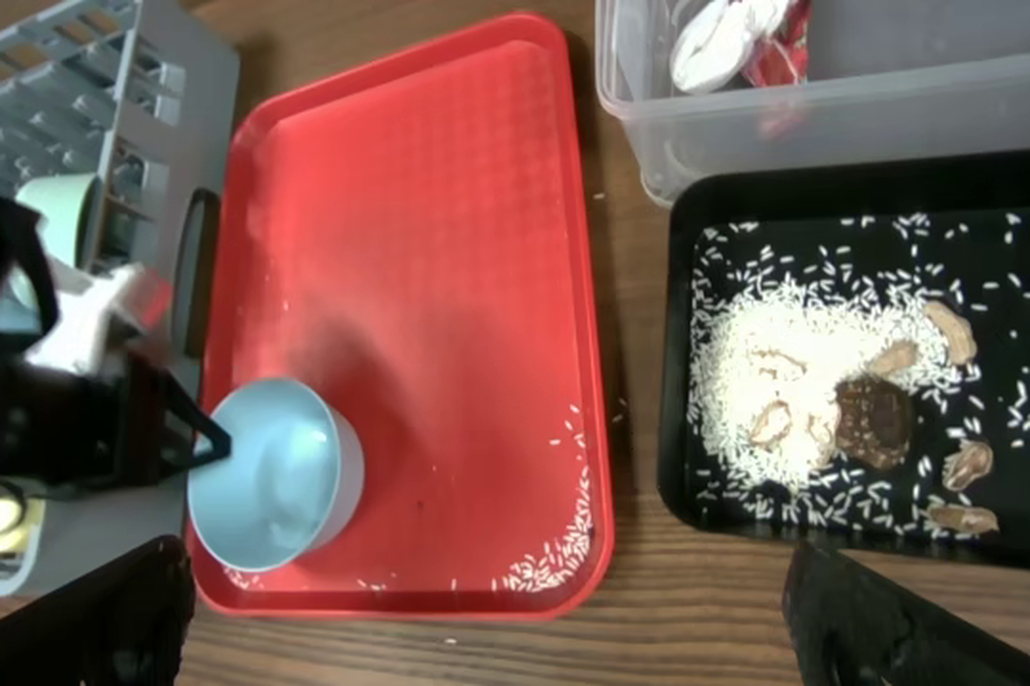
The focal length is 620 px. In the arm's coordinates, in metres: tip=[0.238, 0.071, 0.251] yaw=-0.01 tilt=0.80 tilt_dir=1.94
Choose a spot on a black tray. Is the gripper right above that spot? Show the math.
Black tray: at (966, 189)
Going straight down, the gripper lands at: (663, 546)
Error right in the image ≈ 0.160 m
Error up in the image ≈ 0.171 m
Image right, in the arm's axes = (cos(yaw), sin(yaw)) = (cos(-0.01), sin(-0.01)) = (1.000, -0.010)
Image up, in the arm's axes = (-sin(yaw), cos(yaw)) = (0.010, 1.000)
Move = error right × image right + error up × image up = 0.160 × (1.000, -0.010) + 0.171 × (0.010, 1.000) = (0.162, 0.169) m
New position = tip + move = (0.238, 0.071) + (0.162, 0.169) = (0.400, 0.240) m
Length of the move = √(0.162² + 0.169²) = 0.234 m
Lined up (within 0.02 m)? 0.234 ≥ 0.02, so no
